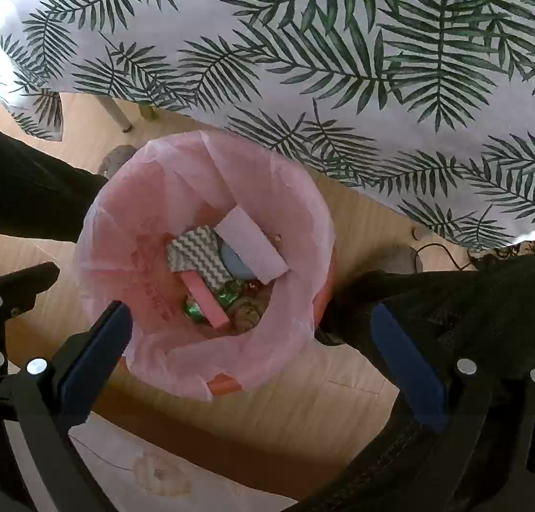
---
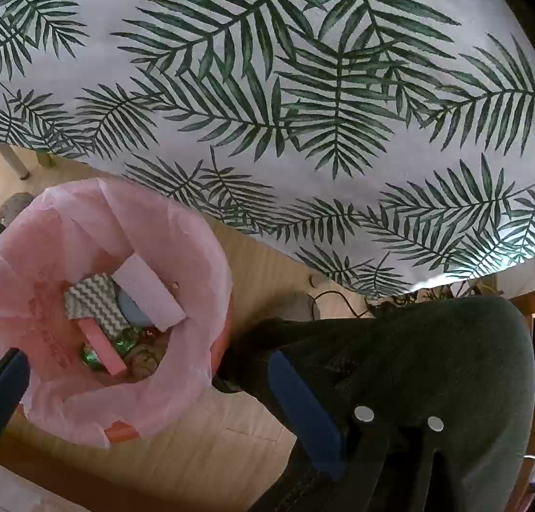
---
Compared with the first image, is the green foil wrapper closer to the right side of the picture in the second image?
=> No
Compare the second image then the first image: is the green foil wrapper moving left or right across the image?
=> Right
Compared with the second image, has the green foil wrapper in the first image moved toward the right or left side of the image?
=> Right
